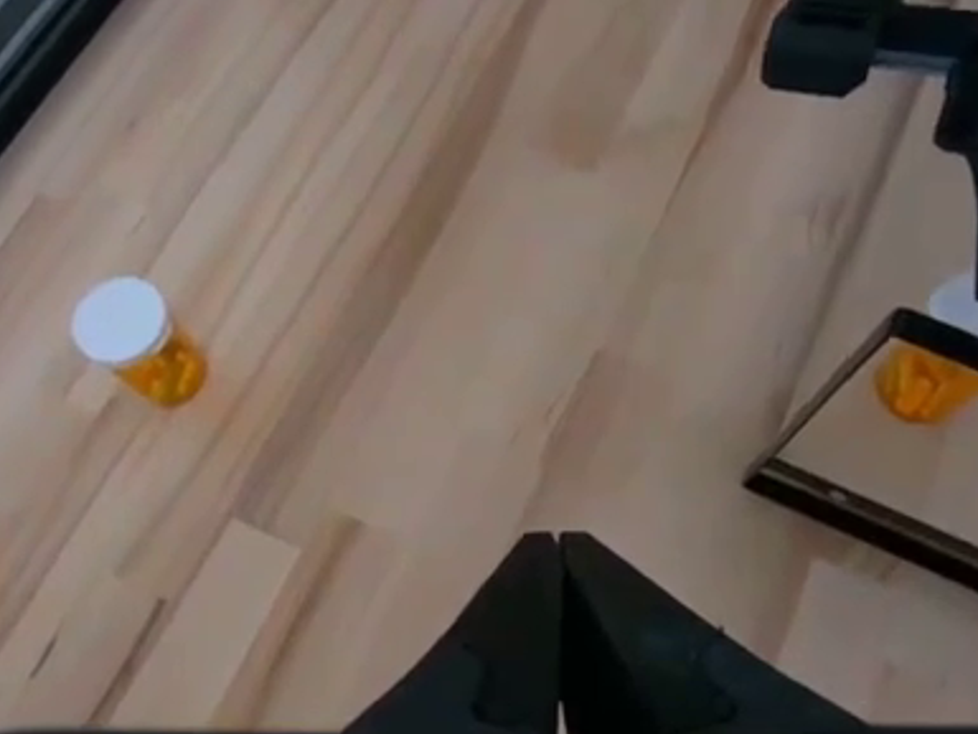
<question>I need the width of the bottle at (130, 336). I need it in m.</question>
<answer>I'd estimate 0.035 meters.</answer>
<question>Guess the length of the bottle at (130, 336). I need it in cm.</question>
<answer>I'd say 7.5 centimeters.</answer>
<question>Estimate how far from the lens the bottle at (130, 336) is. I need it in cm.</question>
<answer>Roughly 38.7 centimeters.</answer>
